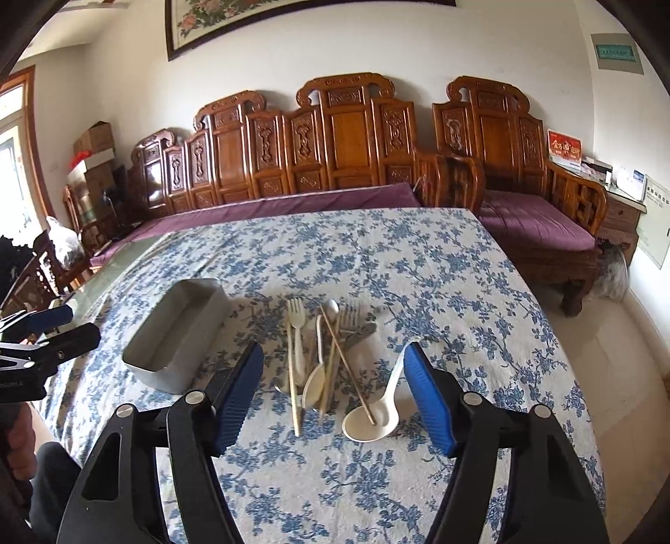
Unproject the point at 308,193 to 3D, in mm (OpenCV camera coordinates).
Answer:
(-132, -473, 1307)

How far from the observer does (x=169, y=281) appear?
0.547 m

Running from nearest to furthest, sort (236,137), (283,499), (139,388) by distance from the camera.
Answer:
(283,499) → (139,388) → (236,137)

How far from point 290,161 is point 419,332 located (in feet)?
4.063

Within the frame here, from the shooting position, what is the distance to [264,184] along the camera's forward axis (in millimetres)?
1355

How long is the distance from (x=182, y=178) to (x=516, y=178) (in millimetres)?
2043

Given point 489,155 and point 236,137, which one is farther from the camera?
point 236,137

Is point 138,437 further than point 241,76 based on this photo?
No

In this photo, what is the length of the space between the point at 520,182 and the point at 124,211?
8.709 feet

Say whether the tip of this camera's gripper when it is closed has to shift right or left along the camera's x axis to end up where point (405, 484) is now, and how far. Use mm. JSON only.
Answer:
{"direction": "right", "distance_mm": 68}

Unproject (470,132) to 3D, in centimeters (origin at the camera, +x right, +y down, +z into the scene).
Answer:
(72.0, -78.6, 104.3)

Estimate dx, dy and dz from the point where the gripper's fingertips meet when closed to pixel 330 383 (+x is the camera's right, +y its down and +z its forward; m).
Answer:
(-0.005, 0.082, 0.160)

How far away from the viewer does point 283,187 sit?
1348 mm

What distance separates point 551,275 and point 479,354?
2.621 ft

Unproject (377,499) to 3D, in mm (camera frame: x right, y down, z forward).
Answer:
(41, 205, 176)

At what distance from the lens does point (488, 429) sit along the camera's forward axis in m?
0.058

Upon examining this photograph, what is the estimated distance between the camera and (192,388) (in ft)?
0.991

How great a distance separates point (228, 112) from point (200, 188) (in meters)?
0.516

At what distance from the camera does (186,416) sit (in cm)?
6.4

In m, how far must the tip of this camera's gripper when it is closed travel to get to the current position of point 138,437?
0.100

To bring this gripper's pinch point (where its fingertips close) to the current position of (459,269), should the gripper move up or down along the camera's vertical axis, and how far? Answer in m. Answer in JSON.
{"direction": "up", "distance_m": 0.061}

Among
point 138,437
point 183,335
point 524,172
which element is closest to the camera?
point 138,437

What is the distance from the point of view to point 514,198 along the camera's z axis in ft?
3.220

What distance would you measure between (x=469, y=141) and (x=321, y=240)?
1.083 meters

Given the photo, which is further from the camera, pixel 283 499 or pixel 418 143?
pixel 418 143

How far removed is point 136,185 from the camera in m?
1.473

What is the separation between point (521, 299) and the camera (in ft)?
1.166
